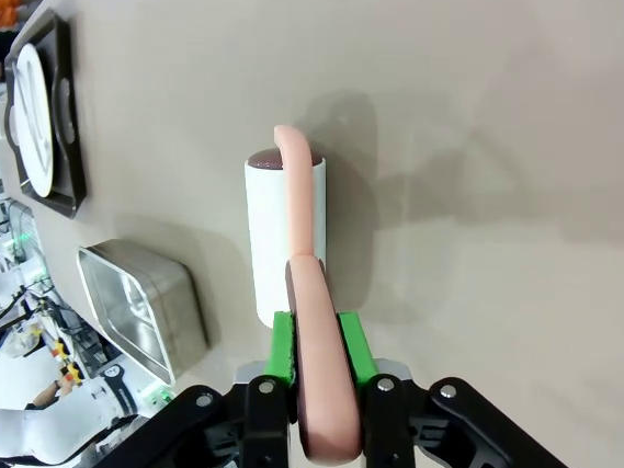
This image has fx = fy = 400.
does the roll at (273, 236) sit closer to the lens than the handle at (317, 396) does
No.
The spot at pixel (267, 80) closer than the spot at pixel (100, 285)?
Yes.
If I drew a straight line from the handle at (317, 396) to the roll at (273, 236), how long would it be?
Roughly 11.2 centimetres.
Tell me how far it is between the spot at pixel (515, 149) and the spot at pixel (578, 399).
Roughly 14.5 centimetres.
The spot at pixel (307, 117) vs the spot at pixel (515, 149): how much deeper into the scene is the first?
Roughly 6.5 centimetres.
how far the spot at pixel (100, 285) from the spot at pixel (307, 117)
Roughly 36.3 centimetres.
